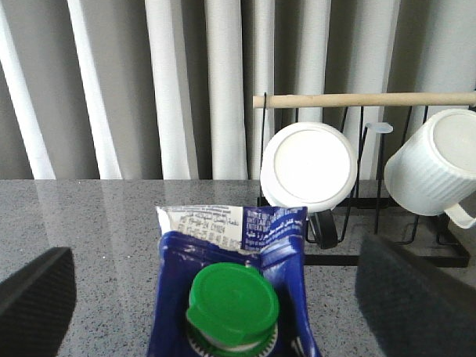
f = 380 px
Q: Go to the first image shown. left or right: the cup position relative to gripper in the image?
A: right
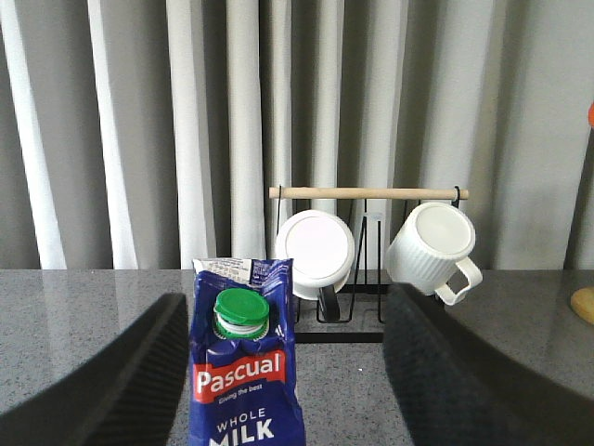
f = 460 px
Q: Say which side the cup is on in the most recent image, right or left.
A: right
